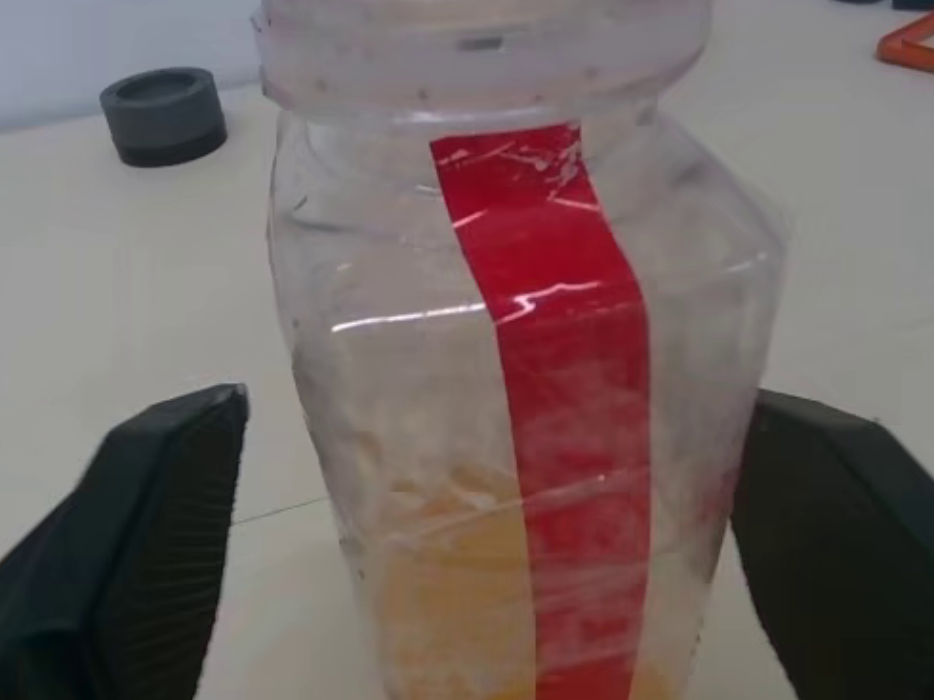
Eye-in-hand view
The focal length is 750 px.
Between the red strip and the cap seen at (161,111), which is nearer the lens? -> red strip
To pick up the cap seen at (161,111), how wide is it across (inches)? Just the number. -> 2.3
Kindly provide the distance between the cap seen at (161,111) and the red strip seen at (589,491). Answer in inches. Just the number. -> 15.1
